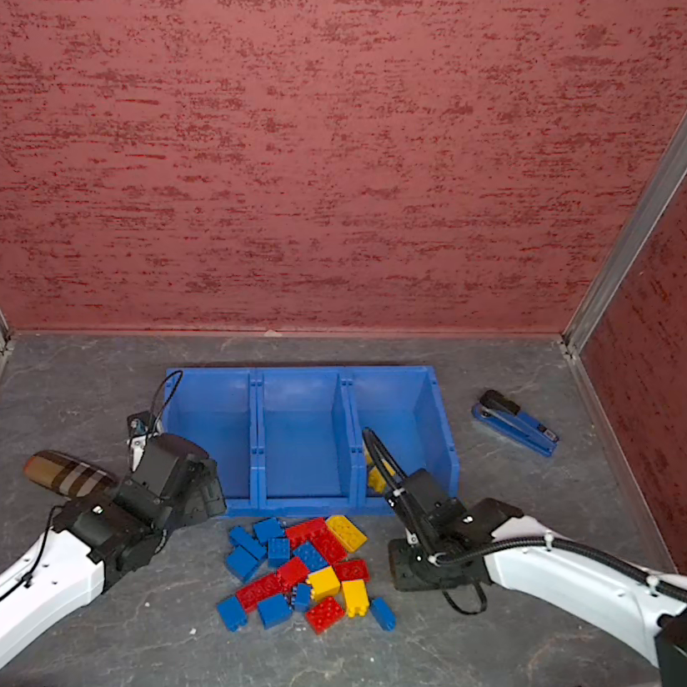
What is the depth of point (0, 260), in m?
1.132
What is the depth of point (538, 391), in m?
1.153
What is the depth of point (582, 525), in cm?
98.0
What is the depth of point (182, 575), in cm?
92.1
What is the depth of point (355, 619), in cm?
87.3
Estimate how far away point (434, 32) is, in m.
0.818
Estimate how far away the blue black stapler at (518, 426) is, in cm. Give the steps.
Edges: (479, 400), (558, 452)
Actual span ≈ 16.0 cm
Span in pixels = √((558 − 479)² + (452 − 400)²) = 95 px
Focal length ≈ 600 px
Distance from the camera = focal length × actual span / span in pixels = 600 × 16.0 / 95 = 101.1 cm
